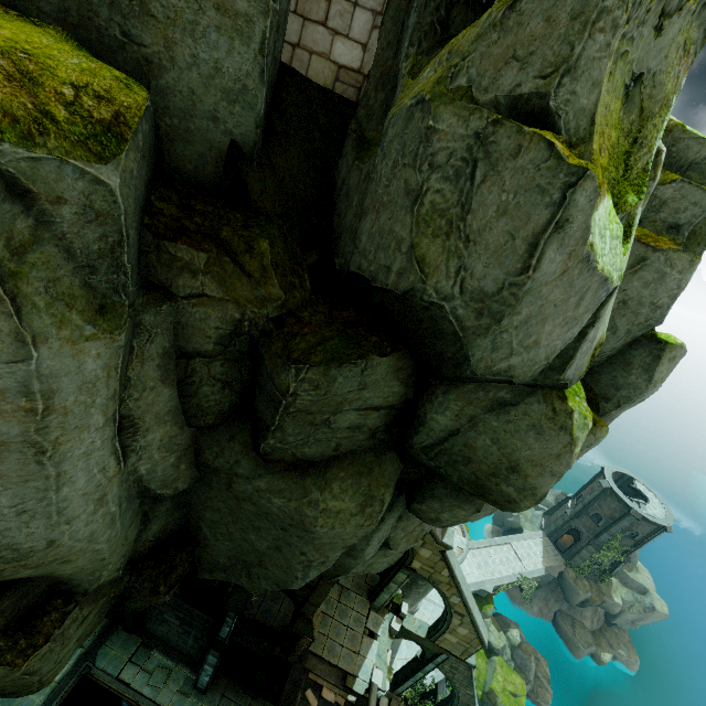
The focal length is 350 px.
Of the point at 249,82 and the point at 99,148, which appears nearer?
the point at 99,148

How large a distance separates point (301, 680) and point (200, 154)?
70.7 feet

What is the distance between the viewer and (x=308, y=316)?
386 cm

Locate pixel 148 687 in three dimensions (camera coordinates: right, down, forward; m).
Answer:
(-11.25, 18.41, 19.41)

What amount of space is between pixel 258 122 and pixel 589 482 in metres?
48.3

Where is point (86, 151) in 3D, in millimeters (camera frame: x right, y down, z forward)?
(-1639, -1239, 2172)

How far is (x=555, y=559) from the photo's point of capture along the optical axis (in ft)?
125

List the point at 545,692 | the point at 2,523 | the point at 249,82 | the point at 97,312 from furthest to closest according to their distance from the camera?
the point at 545,692 > the point at 249,82 > the point at 2,523 > the point at 97,312

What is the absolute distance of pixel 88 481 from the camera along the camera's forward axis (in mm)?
3348

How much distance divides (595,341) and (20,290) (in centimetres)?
480

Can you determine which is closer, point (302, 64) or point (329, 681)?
point (302, 64)

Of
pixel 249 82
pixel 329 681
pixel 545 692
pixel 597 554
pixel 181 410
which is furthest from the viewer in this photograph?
pixel 597 554

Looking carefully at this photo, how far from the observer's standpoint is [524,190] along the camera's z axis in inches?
95.4

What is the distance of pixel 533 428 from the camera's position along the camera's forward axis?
409 cm

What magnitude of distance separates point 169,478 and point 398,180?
4.46 meters

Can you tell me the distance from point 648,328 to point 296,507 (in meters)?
8.11

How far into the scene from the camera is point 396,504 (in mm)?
7109

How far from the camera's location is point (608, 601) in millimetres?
36500

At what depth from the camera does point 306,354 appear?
11.0 ft

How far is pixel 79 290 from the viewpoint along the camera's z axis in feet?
8.45

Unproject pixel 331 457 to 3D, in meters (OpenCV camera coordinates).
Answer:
(-0.30, 1.43, 4.85)

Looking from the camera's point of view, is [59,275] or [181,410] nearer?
[59,275]

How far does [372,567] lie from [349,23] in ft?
40.2
